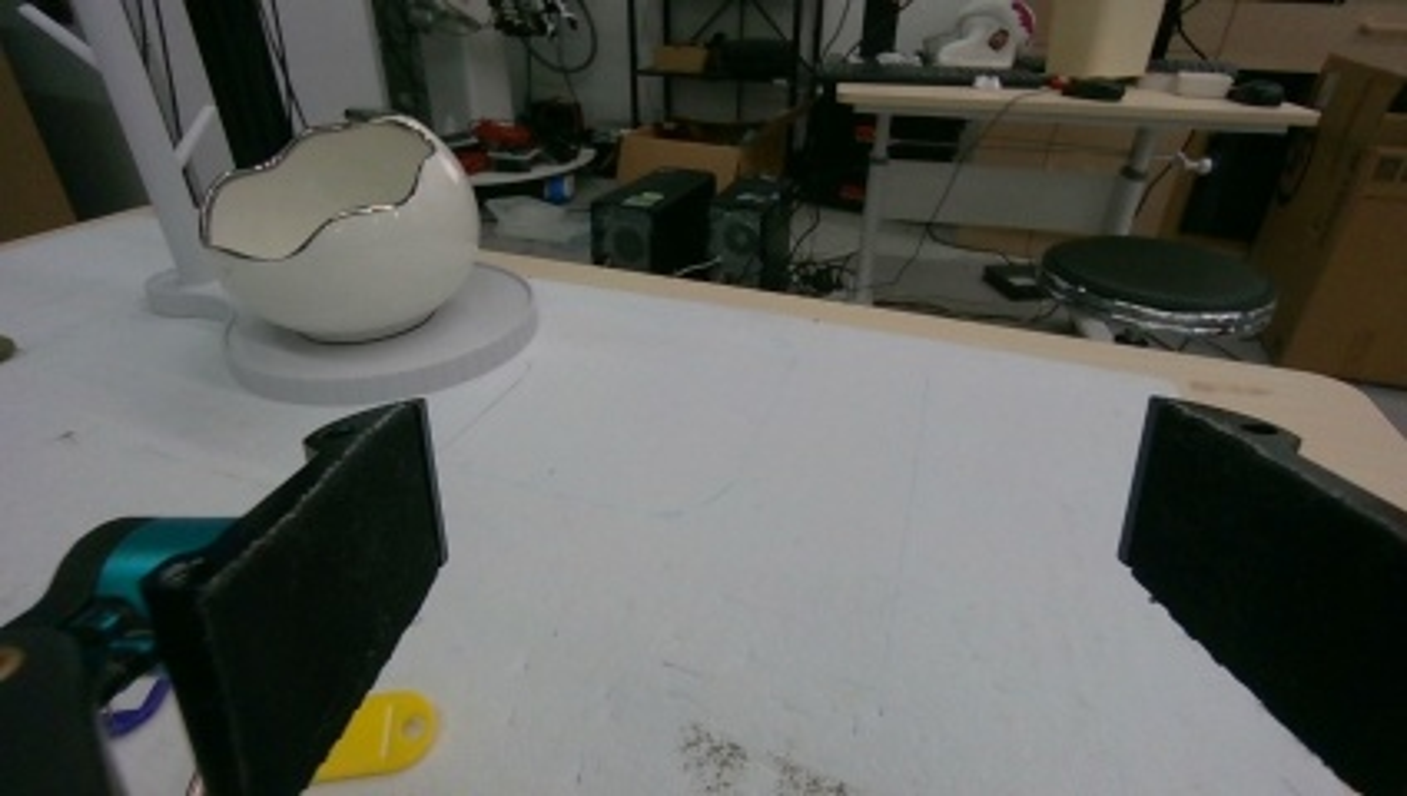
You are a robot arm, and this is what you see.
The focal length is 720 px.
Distance to the camera of the yellow tag near (389, 737), compared with the white egg-shaped bowl near (340, 227): closer.
the on-screen vertical direction for getting the yellow tag near (389, 737) to the white egg-shaped bowl near (340, 227) is up
